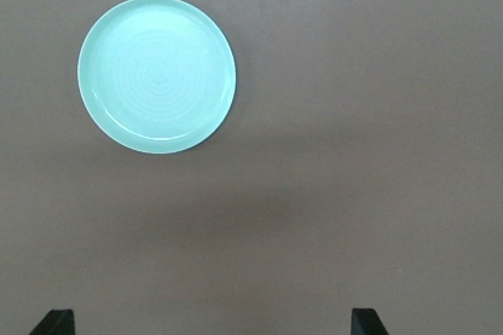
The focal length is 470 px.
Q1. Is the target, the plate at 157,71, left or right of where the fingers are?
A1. My answer: left.

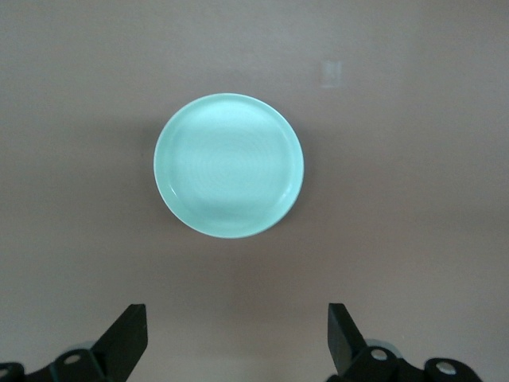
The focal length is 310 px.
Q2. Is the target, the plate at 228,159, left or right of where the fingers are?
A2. My answer: left.

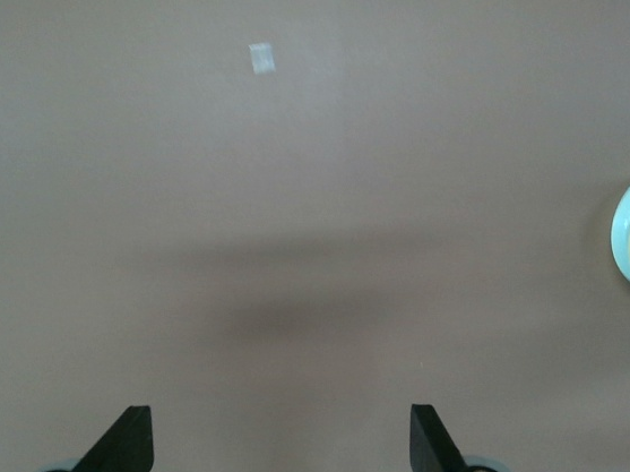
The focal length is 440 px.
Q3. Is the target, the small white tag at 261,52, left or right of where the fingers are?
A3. My answer: left.

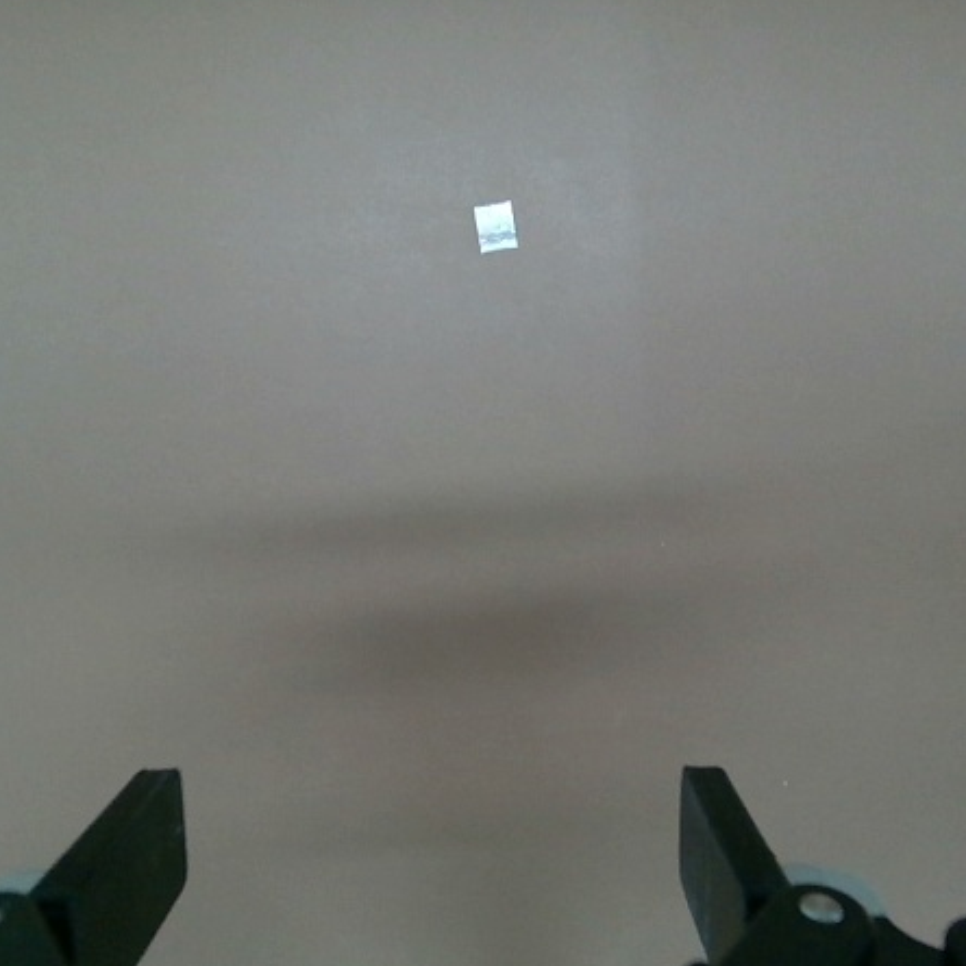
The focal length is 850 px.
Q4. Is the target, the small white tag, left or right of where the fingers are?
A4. My answer: right.

